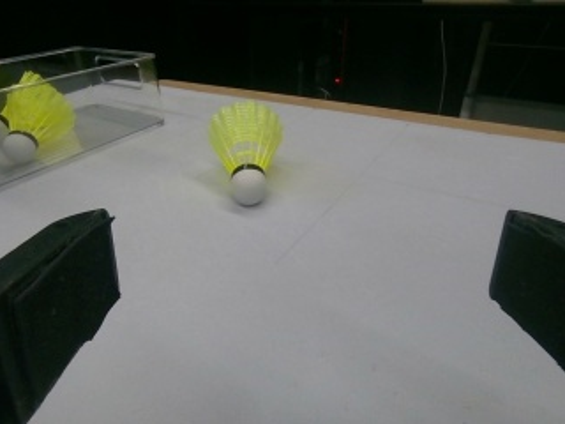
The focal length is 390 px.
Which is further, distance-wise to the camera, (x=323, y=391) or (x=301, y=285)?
(x=301, y=285)

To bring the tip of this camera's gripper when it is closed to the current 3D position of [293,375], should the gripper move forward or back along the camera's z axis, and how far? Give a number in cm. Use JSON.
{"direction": "forward", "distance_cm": 5.4}

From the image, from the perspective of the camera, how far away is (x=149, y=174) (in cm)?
33.6

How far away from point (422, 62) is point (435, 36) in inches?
3.99

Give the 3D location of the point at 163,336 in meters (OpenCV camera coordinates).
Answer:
(-0.058, 0.060, 0.184)

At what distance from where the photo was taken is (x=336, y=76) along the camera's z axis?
172.7cm

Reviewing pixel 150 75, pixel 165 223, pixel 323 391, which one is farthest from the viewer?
pixel 150 75

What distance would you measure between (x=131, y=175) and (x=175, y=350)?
0.654 ft

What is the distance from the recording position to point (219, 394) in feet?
0.522

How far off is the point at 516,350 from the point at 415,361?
48 millimetres

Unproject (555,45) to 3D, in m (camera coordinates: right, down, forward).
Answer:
(0.921, -0.564, 1.315)

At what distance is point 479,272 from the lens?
222 mm

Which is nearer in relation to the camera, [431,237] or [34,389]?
[34,389]

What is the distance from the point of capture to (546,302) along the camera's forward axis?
0.079 metres

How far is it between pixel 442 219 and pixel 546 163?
149 mm

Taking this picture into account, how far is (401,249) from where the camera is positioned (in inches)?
9.45

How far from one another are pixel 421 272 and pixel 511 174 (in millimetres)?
165

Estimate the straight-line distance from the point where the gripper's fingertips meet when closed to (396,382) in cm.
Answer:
9.4

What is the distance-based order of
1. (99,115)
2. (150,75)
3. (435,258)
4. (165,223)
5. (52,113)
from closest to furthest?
(435,258), (165,223), (52,113), (99,115), (150,75)

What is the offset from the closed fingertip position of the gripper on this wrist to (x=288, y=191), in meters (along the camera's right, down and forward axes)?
(-0.001, -0.022, 0.190)

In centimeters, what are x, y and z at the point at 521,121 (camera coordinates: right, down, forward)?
(86.6, -33.0, 140.8)

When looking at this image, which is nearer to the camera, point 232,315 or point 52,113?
point 232,315

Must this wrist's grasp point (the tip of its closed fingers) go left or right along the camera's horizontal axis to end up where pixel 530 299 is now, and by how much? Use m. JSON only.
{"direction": "right", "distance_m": 0.047}

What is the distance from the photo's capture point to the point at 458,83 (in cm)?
147.9

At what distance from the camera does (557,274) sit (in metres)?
0.077

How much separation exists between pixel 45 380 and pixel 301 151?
32.6cm

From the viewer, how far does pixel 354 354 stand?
0.176m
